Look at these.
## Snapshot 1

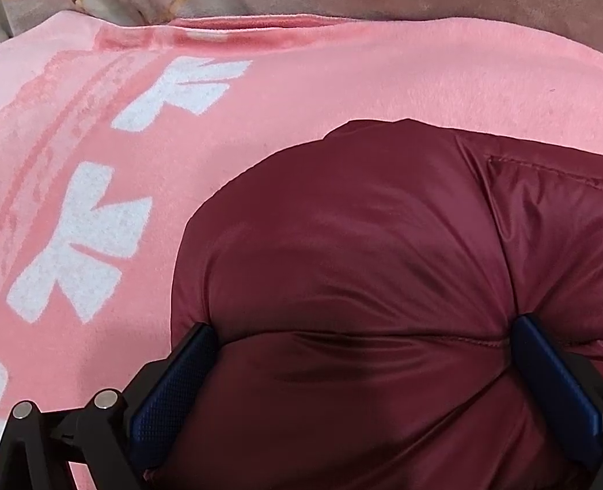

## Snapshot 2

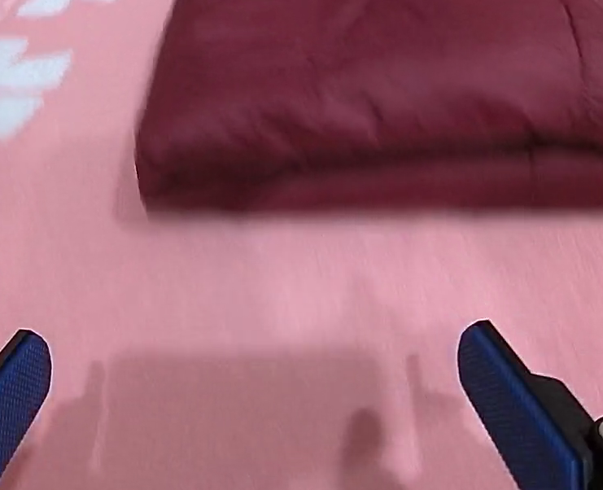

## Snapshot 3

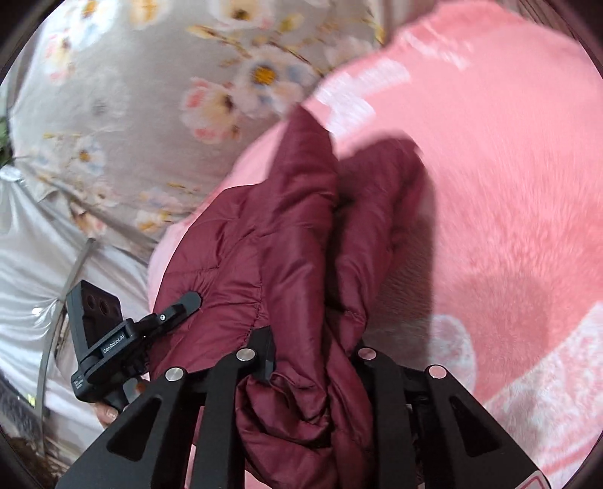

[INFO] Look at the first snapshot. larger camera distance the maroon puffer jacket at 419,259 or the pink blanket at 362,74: pink blanket
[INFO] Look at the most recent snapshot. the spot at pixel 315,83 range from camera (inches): 20
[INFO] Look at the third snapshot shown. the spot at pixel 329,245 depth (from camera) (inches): 4
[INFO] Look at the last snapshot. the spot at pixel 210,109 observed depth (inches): 20
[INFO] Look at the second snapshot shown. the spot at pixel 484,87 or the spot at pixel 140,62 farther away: spot at pixel 140,62
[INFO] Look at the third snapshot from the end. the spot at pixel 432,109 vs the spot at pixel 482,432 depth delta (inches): 4
